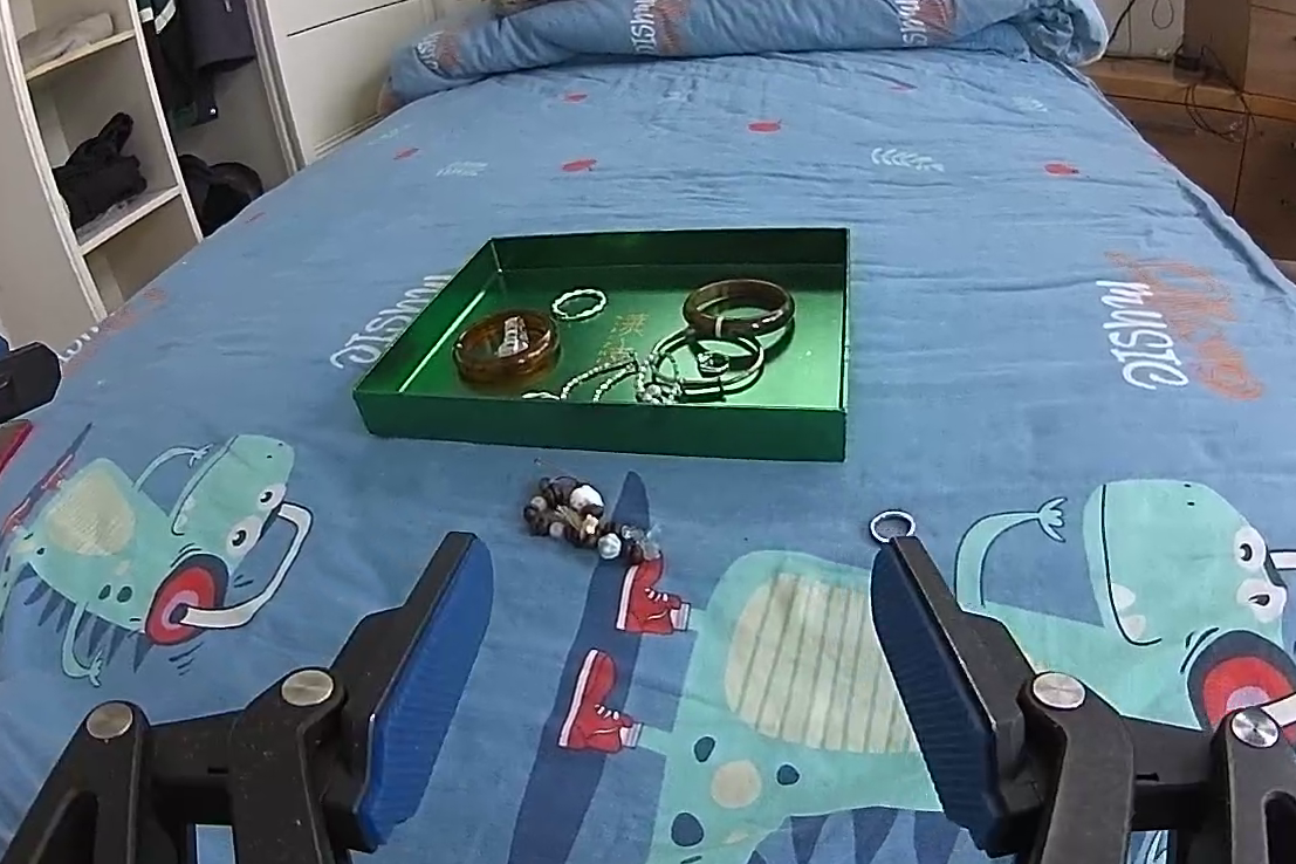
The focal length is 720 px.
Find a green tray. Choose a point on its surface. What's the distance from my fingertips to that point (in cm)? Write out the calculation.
Where the fingertips would meet: pixel (688, 554), depth ≈ 12.9 cm
Green tray: pixel (418, 406), depth ≈ 41.4 cm
Forward = object depth − fingertip depth = 41.4 − 12.9 = 28.5 cm
Right of the fingertips ≈ -16.0 cm
Down from the fingertips ≈ -0.6 cm
Distance = √(forward² + right² + down²) = √(28.5² + (-16.0)² + (-0.6)²) = 32.7 cm
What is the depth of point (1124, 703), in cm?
22.6
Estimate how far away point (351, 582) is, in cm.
34.2
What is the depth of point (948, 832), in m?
0.203
